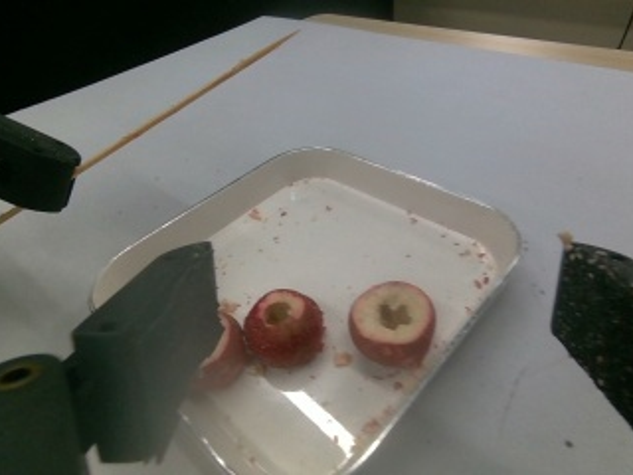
How wide is the red fruit at [283, 321], for grasping purposes? Tell me briefly. -> About 0.030 metres, judging by the image.
Need the closer of the red fruit at [283, 321] and the white tray to the camera. Tell me briefly. -> Closer: the red fruit
